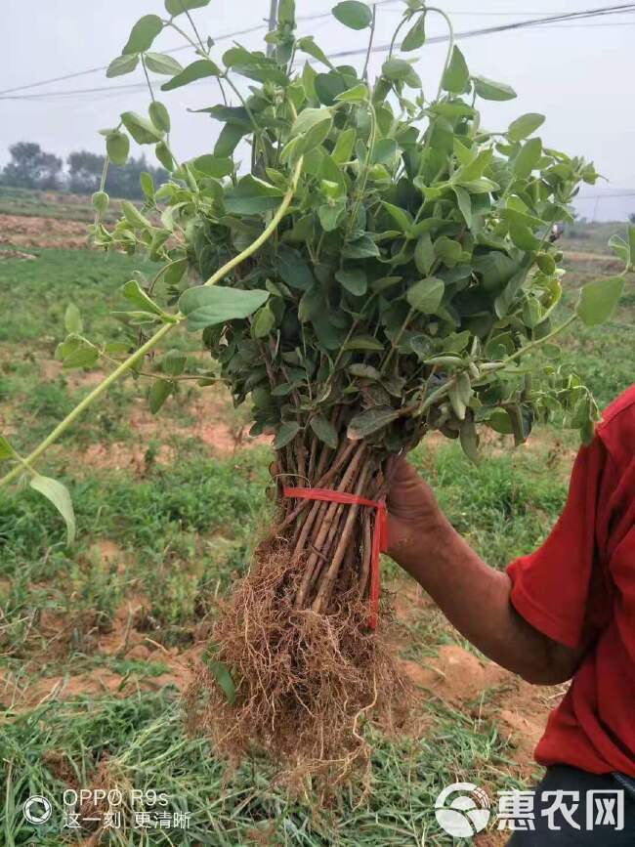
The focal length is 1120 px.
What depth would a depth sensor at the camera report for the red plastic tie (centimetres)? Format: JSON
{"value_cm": 99.5}
